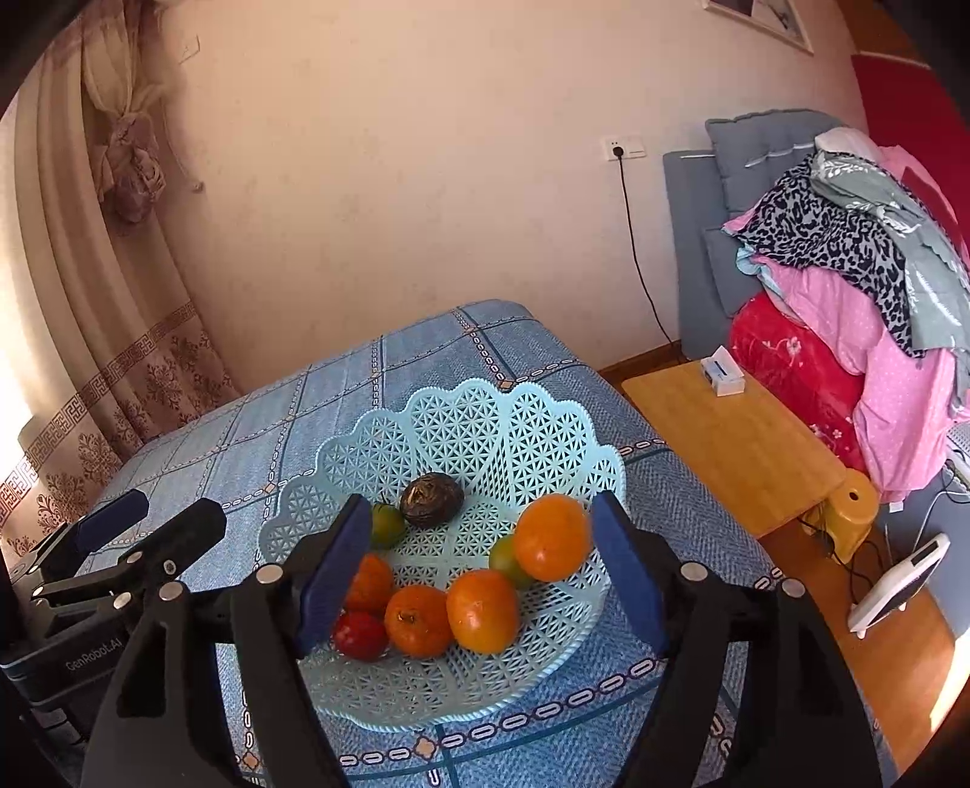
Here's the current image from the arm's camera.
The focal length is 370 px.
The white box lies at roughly 86.9 centimeters from the camera.
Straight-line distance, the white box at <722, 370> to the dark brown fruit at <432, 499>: 95.5 centimeters.
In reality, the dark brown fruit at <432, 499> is 3.9 centimeters wide.
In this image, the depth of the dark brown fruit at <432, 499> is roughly 22.6 centimeters.
